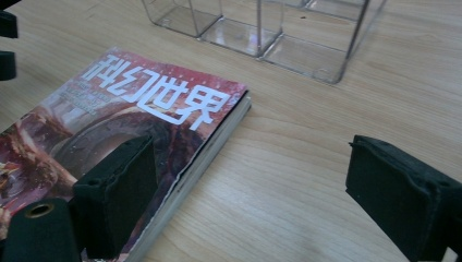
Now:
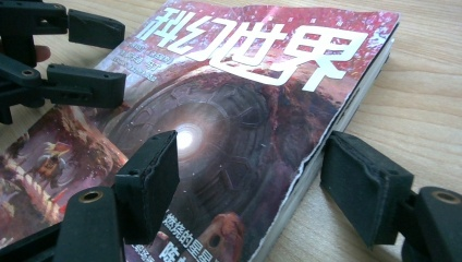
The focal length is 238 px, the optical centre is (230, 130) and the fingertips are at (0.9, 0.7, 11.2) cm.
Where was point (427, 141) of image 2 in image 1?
[259, 160]
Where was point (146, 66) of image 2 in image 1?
[88, 102]
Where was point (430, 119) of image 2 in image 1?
[264, 147]
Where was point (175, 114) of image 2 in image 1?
[109, 141]
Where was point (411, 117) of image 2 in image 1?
[254, 146]
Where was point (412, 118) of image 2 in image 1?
[255, 146]
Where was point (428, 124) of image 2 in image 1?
[262, 150]
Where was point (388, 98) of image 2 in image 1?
[245, 134]
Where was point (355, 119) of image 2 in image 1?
[225, 146]
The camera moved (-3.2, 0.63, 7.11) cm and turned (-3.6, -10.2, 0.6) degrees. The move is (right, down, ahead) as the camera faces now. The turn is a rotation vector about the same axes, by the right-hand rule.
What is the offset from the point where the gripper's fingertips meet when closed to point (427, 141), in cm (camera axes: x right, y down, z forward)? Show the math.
Same point in image 1: (259, 160)
Lens distortion: small
Corrected for the turn = (259, 160) rotated by (3.6, 10.2, -0.6) degrees = (303, 145)
Parallax in x = 303 - 427 = -124 px
Pixels from centre = 303 - 230 = 73 px
Depth = (focal length * move right - pixels from centre * move ahead) / parallax = (238 * (-3.2) - 73 * 7.11) / (-124) = (-761.6 - 519.03) / (-124) = -1280.63 / (-124) = 10.3 cm
Right of the camera = (x - centre x) * depth / focal length = (427 - 230) * 10.3 / 238 = 8.5 cm
Down from the camera = (y - centre y) * depth / focal length = (141 - 130) * 10.3 / 238 = 0.5 cm
Offset = (right, down, depth) - fingertips = (8.5, 0.5, 10.3) - (0.9, 0.7, 11.2) = (7.6, -0.2, -0.9) cm
Between the fingers? no
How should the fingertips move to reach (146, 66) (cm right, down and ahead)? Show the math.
Same point in image 1: (88, 102)
Lens distortion: small
Corrected for the turn = (88, 102) rotated by (3.6, 10.2, -0.6) degrees = (139, 91)
Parallax in y = 91 - 66 = 25 px
Pixels from centre = 91 - 130 = -39 px
Depth = (focal length * move down - pixels from centre * move ahead) / parallax = (238 * 0.63 - (-39) * 7.11) / 25 = (149.94 - (-277.29)) / 25 = 427.23 / 25 = 17.1 cm
Right of the camera = (x - centre x) * depth / focal length = (146 - 230) * 17.1 / 238 = -6.0 cm
Down from the camera = (y - centre y) * depth / focal length = (66 - 130) * 17.1 / 238 = -4.6 cm
Offset = (right, down, depth) - fingertips = (-6.0, -4.6, 17.1) - (0.9, 0.7, 11.2) = (-6.9, -5.3, 5.9) cm
Between the fingers? no
